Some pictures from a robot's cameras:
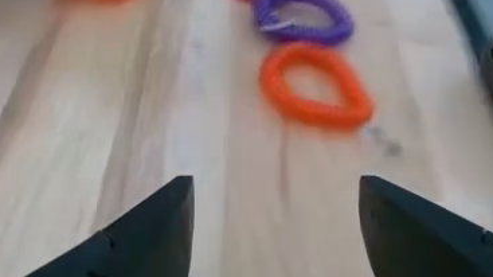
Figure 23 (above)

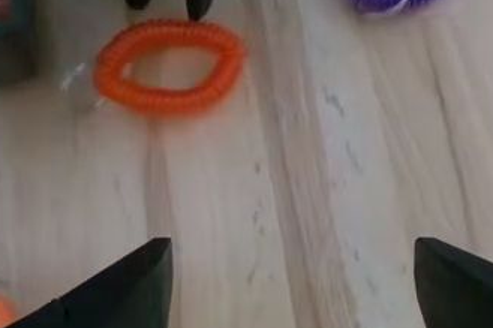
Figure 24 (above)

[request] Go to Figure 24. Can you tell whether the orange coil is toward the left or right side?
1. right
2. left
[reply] 2
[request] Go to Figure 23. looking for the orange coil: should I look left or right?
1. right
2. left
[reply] 1
